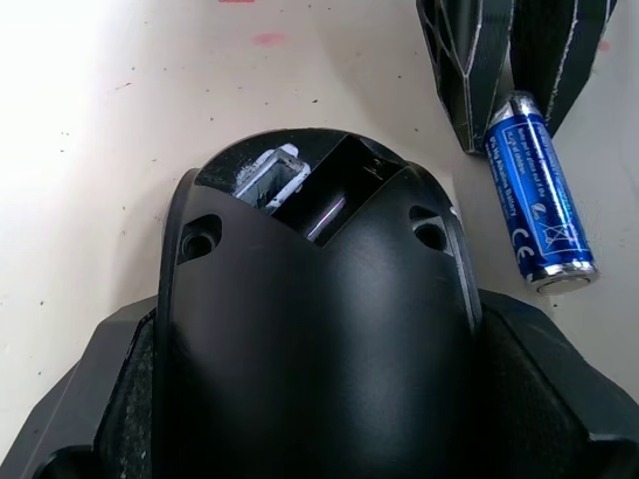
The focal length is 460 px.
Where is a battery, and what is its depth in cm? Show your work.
Position in the image: (547, 233)
Edges: (501, 106), (565, 291)
Size in pixels = sqrt((565 - 501)^2 + (291 - 106)^2) = 196 px
True size ≈ 4.4 cm
Depth = focal length * true size / size in pixels = 460 * 4.4 / 196 = 10.3 cm
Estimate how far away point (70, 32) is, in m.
0.139
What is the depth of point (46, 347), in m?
0.103
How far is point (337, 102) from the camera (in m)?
0.128
